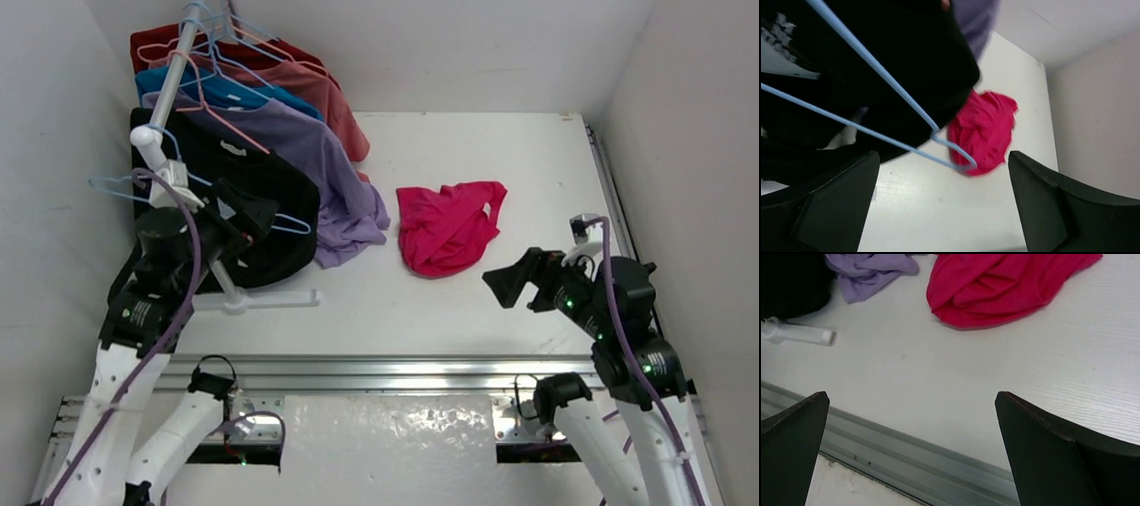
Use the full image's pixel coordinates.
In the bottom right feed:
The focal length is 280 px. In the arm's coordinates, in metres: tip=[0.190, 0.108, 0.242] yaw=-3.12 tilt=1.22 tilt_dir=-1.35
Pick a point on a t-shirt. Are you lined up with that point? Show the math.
T-shirt: pixel (996, 268)
Spot straight below the gripper: (1005, 426)
Offset right in the picture ~ 0.019 m (as if seen from straight overhead; perspective puts the point's pixel left of the landing spot)
Offset up in the picture ~ 0.201 m
Picture right, in the arm's axes = (cos(yaw), sin(yaw)) = (cos(-3.12), sin(-3.12)) = (-1.000, -0.022)
Picture up, in the arm's axes = (-sin(yaw), cos(yaw)) = (0.022, -1.000)
Move = offset right * picture right + offset up * picture up = 0.019 * (-1.000, -0.022) + 0.201 * (0.022, -1.000) = (-0.015, -0.201) m
New position = tip + move = (0.190, 0.108) + (-0.015, -0.201) = (0.175, -0.093) m
Distance to move = sqrt((-0.015)**2 + (-0.201)**2) = 0.202 m
Lined up (within 0.02 m)? 0.202 >= 0.02, so no
